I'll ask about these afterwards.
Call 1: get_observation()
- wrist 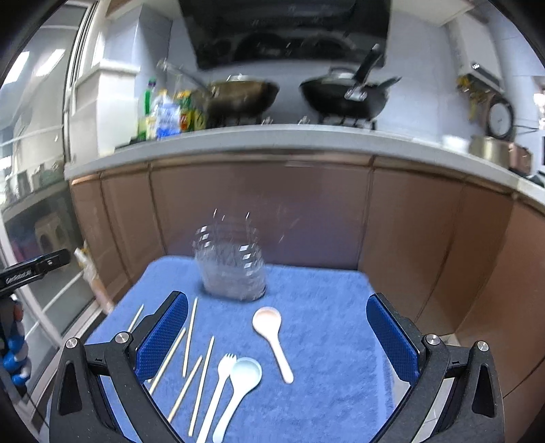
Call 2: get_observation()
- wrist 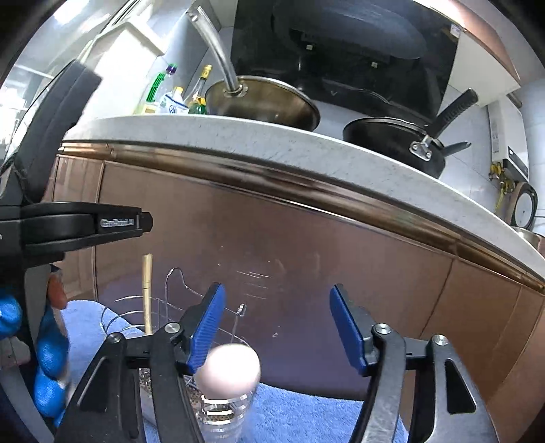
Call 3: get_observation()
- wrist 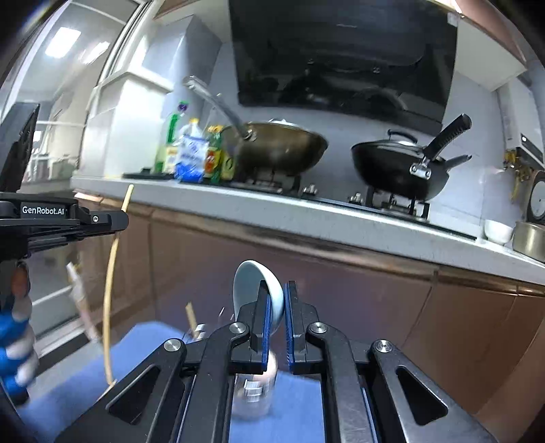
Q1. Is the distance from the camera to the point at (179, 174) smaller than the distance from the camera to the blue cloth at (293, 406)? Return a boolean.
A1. False

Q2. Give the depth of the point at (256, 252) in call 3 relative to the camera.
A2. Around 0.337 m.

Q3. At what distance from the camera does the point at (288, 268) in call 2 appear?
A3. Around 0.237 m.

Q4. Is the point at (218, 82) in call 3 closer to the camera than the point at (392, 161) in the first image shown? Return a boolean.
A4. False

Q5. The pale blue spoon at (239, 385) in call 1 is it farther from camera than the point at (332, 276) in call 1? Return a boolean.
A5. False

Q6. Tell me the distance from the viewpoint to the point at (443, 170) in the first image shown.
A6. Around 0.379 m.

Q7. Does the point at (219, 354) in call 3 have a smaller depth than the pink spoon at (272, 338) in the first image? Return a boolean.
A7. True

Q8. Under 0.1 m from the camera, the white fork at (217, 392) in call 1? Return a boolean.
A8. False

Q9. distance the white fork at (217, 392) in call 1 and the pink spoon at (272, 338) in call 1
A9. Around 0.139 m.

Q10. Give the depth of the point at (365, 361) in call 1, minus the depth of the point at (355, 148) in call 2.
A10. 0.079 m.

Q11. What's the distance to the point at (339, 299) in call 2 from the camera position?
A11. Around 0.103 m.

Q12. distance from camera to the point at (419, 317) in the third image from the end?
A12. Around 0.590 m.

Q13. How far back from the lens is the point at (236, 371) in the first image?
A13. Around 0.263 m.

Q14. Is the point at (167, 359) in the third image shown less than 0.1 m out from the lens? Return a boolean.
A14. True

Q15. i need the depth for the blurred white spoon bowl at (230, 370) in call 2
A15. Around 0.105 m.

